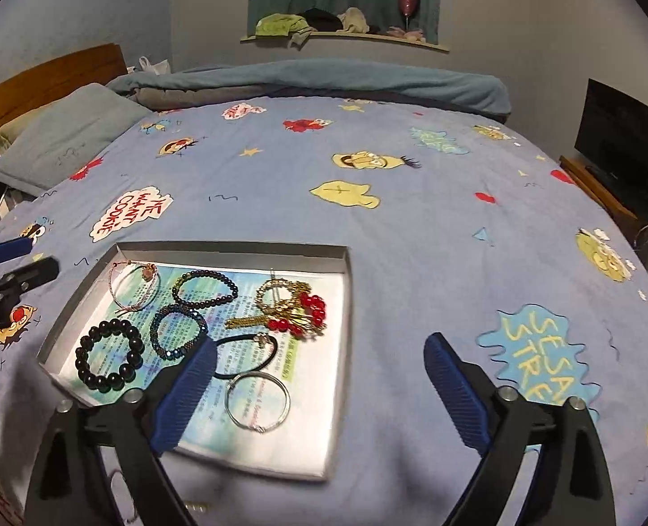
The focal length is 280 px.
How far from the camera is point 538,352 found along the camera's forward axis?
0.19 metres

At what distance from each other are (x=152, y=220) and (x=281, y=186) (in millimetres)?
206

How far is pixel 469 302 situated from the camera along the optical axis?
0.777 feet

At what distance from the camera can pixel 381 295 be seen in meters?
0.25

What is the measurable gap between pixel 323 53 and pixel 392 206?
200.9 cm

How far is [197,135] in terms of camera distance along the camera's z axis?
0.64m

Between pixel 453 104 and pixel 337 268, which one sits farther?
pixel 453 104

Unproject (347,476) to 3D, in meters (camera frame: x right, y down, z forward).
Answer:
(0.016, 0.136, 0.136)

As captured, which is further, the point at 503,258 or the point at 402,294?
the point at 503,258

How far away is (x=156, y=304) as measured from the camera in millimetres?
245

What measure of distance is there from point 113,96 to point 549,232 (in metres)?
1.53

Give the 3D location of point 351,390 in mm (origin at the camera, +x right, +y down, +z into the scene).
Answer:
(20, 92, 184)

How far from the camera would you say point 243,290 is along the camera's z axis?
0.847ft

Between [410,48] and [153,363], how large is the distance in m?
2.34

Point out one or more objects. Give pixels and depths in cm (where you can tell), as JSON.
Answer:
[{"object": "shallow rectangular tray", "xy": [343, 284]}, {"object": "bed", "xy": [365, 222], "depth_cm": 33.3}, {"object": "plain silver wire bangle", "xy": [257, 401]}, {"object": "thin pink cord bracelet", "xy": [135, 286]}, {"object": "black elastic hair tie", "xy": [249, 356]}, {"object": "woven teal-blue beaded band", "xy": [173, 334]}]

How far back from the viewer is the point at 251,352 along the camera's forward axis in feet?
0.69

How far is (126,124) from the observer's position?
77.5cm

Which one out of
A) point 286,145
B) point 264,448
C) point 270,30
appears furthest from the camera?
point 270,30
